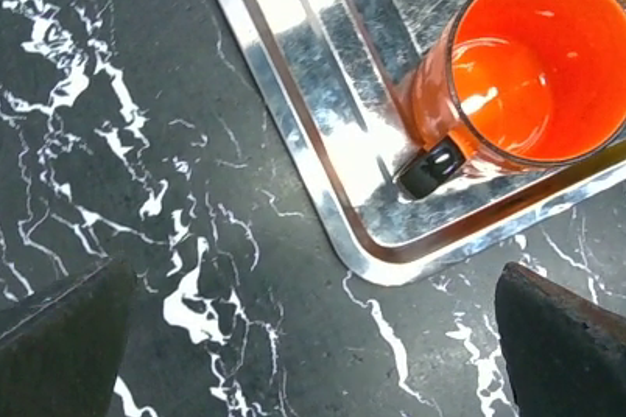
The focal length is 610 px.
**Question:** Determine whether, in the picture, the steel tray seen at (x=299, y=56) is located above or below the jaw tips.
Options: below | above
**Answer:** above

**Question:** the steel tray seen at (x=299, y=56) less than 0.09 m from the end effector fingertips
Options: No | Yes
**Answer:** No

